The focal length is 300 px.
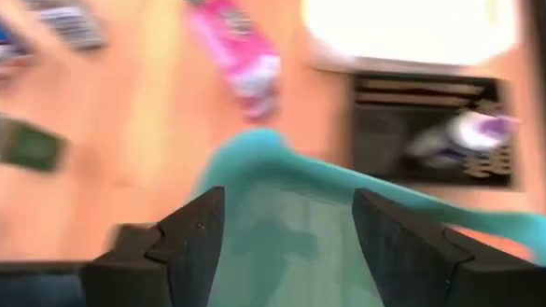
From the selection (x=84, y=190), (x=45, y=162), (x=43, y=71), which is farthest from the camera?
(x=43, y=71)

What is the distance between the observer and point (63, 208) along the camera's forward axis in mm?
316

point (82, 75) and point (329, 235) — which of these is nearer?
point (329, 235)

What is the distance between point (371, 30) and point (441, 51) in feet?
0.24

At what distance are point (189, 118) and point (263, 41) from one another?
152mm

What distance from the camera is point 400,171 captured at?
333mm

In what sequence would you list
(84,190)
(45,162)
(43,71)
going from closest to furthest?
(45,162), (84,190), (43,71)

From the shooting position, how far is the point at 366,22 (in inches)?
13.82

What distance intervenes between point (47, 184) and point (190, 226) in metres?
0.34

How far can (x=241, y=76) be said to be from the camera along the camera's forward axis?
22.7 cm

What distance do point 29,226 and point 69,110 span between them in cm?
13.2

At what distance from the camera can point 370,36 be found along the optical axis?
1.003 ft

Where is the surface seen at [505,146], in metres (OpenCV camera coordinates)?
(0.225, -0.007, 0.299)

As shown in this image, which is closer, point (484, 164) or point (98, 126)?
point (484, 164)

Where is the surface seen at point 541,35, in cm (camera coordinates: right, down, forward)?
(32.3, -14.2, 37.2)

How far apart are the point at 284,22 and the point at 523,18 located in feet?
0.97

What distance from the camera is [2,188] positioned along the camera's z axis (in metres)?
0.32

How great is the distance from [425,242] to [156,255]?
0.190ft

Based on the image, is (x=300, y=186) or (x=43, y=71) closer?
(x=300, y=186)

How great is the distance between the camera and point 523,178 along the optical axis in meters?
0.34

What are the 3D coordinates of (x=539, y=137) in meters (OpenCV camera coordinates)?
(0.300, -0.018, 0.348)

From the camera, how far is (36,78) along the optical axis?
13.70 inches

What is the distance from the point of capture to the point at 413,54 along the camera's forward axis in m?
0.31
